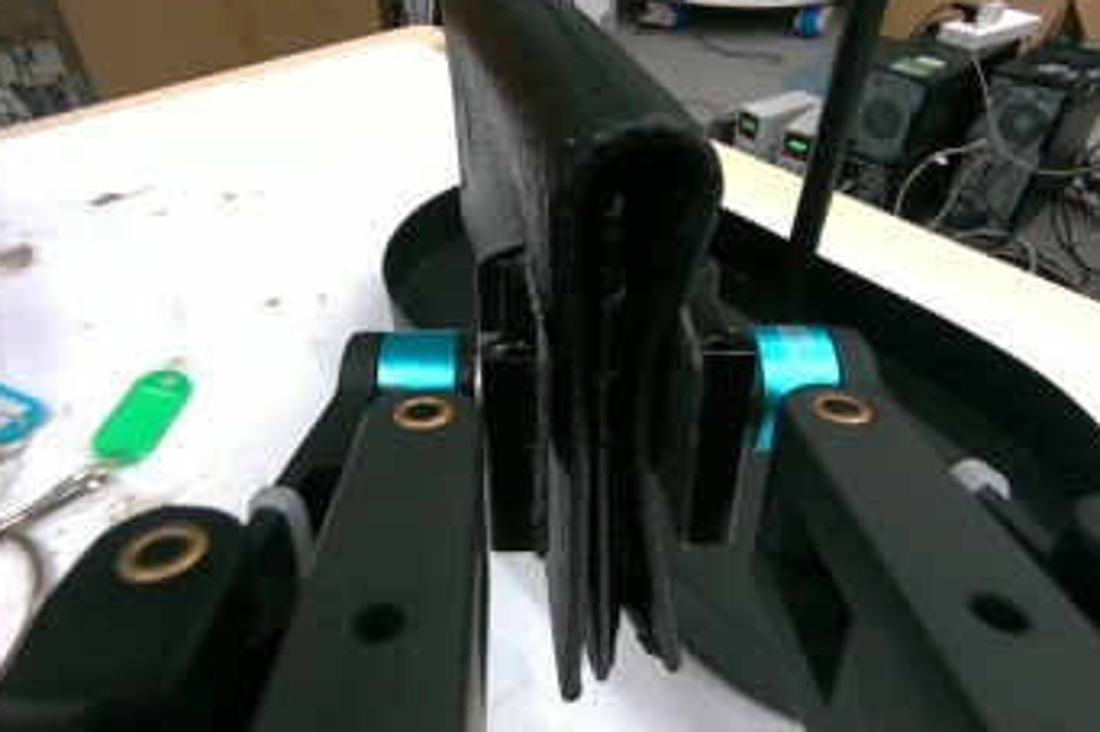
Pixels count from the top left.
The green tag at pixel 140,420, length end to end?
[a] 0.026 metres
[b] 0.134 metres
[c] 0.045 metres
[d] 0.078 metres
[c] 0.045 metres
